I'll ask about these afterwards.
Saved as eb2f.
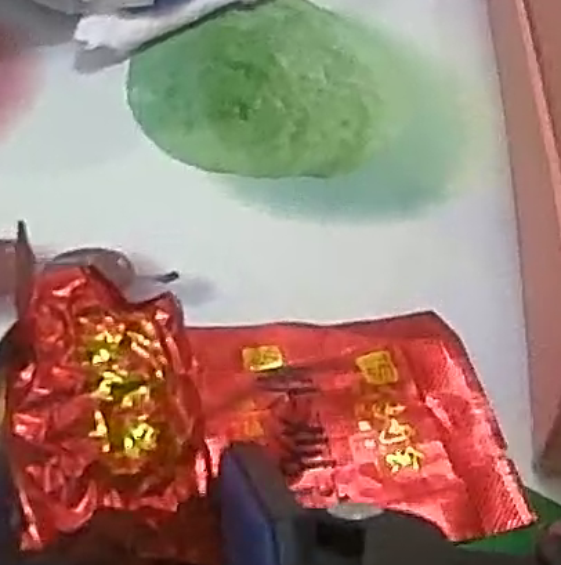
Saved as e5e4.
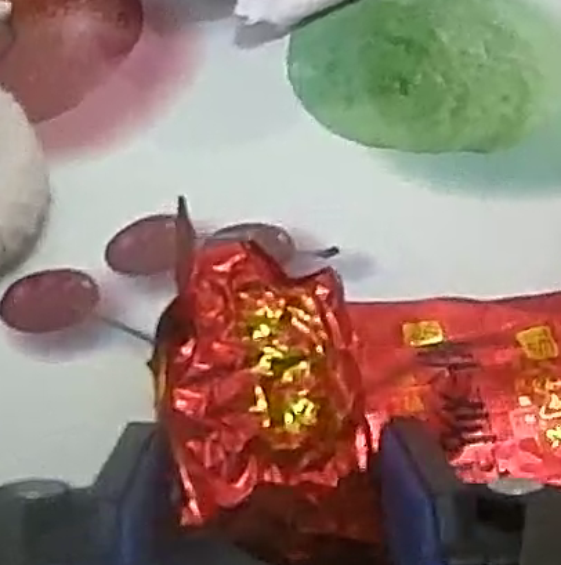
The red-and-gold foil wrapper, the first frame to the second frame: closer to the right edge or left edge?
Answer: right edge
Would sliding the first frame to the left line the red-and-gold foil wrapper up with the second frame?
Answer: no
